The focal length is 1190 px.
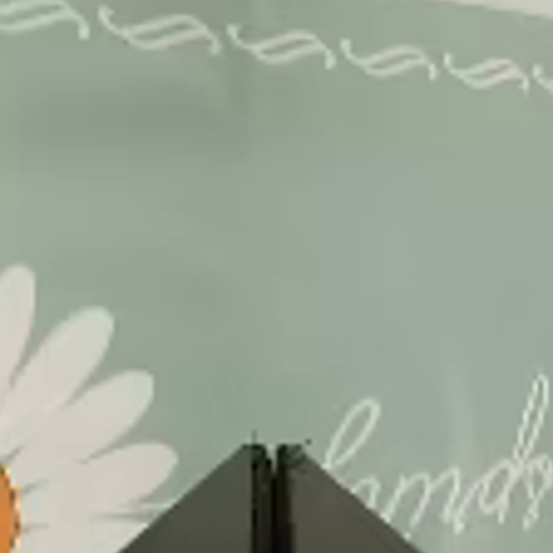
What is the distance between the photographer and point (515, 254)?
0.352 m

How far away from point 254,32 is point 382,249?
6.9cm

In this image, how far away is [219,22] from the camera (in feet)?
0.975

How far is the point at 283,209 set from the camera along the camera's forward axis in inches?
12.13

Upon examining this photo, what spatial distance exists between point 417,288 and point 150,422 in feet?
0.291

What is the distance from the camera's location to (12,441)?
0.269m

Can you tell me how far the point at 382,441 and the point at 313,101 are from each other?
9.5cm

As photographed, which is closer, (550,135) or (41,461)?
(41,461)

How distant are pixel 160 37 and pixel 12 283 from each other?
0.231 feet

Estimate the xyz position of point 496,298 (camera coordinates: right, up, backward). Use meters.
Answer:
(0.064, -0.007, -0.348)

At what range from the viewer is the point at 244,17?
30.1 centimetres

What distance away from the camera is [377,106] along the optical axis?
32.4 centimetres

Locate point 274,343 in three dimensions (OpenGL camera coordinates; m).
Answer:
(-0.001, -0.017, -0.307)

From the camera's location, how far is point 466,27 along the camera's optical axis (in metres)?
0.339

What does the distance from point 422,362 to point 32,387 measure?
115 mm

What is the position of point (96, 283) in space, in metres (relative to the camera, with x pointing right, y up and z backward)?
(-0.042, -0.002, -0.280)

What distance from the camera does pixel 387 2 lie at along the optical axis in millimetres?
325

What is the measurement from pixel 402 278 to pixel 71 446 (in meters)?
0.106

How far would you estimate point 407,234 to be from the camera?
33.0 cm
